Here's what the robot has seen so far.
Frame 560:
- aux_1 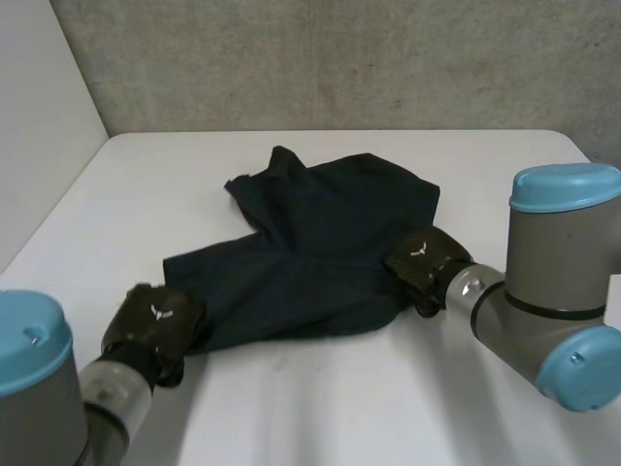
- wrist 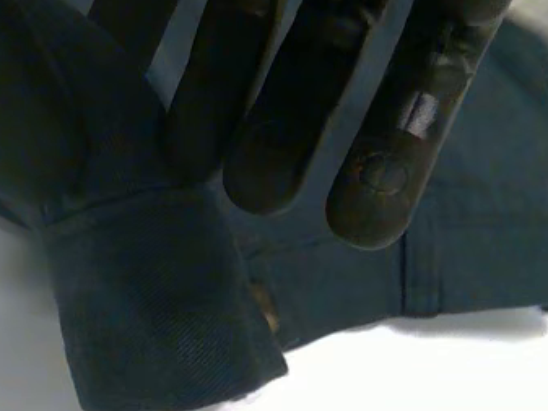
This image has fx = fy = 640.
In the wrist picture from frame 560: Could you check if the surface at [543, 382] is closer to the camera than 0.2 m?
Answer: No.
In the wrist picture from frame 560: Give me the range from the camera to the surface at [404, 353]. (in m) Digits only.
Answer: 0.271
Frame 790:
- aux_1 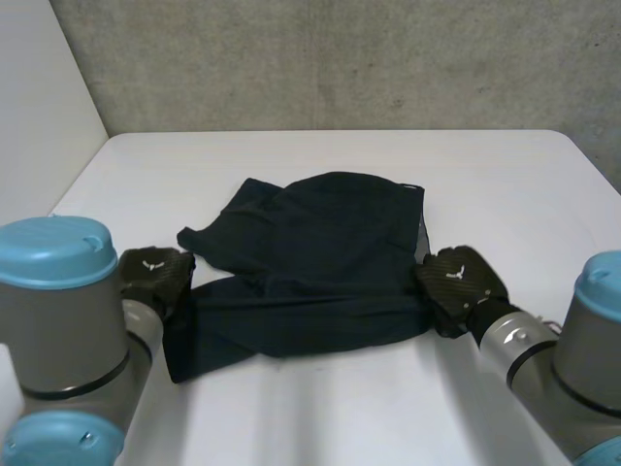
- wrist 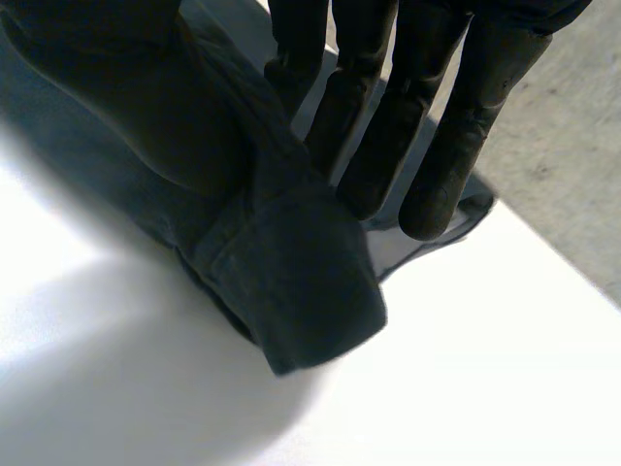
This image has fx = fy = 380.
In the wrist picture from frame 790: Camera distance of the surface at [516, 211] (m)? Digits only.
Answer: 0.632
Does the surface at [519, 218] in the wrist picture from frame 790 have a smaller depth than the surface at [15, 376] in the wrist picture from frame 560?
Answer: No.
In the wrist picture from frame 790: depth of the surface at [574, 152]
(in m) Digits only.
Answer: 0.574
